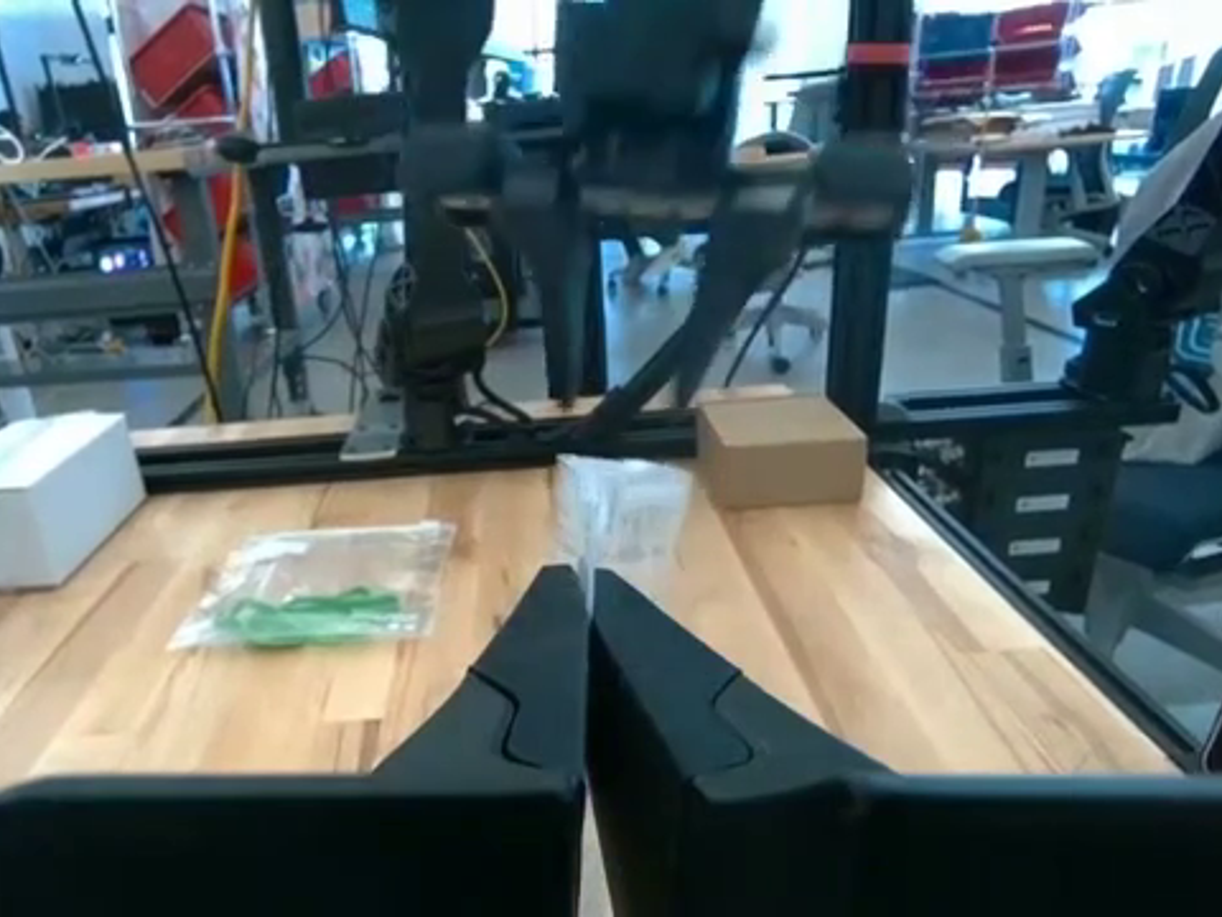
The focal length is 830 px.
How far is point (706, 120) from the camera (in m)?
0.275
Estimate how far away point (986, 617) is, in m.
0.473
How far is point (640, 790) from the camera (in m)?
0.073
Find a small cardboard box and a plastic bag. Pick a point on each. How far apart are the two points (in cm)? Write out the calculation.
Small cardboard box: pixel (782, 444), depth ≈ 60.7 cm
Plastic bag: pixel (324, 584), depth ≈ 56.8 cm
Gap in the image plane ≈ 34.3 cm
Depth gap = 60.7 - 56.8 = 3.9 cm
Distance = sqrt(gap in the image plane^2 + depth gap^2) = sqrt(34.3^2 + 3.9^2) = 34.5 cm
